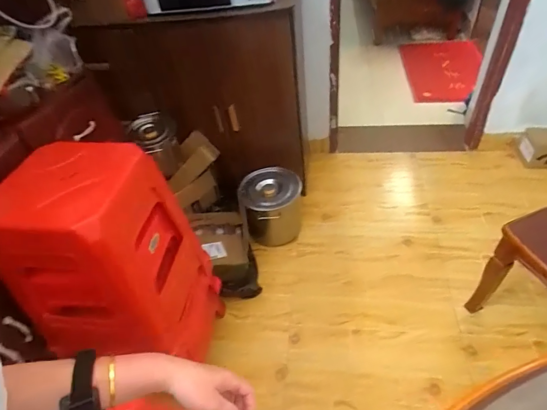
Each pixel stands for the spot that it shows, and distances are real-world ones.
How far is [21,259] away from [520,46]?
86.69 inches

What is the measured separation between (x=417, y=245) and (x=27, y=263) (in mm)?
1399

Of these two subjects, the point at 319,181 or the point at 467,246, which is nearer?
the point at 467,246

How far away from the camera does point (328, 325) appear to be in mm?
1367

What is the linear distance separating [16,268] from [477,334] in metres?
1.42

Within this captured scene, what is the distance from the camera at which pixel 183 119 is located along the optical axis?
160.0 cm

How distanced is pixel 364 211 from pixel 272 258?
51.7 cm

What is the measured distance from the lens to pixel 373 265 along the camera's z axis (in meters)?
1.53

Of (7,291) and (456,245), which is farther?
(456,245)

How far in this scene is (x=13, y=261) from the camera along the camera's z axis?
2.546 feet

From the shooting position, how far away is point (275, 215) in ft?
4.76

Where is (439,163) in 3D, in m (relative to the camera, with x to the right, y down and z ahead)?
(0.926, -0.231, 2.008)

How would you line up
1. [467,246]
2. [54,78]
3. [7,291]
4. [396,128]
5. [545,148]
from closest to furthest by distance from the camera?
[7,291] < [54,78] < [467,246] < [545,148] < [396,128]

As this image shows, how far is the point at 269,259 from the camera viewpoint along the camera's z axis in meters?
1.59

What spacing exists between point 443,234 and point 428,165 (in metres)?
0.54

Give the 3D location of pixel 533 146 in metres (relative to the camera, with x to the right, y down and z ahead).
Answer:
(1.320, -0.296, 1.829)

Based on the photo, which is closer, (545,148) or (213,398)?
(213,398)

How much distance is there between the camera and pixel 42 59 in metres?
1.11

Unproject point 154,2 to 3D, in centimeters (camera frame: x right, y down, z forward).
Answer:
(-48.1, -82.0, 145.8)

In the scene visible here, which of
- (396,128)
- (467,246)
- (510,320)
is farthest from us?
(396,128)

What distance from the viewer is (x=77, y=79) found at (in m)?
1.18

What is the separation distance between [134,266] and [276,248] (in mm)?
831

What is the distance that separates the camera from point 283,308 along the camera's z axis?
4.696ft
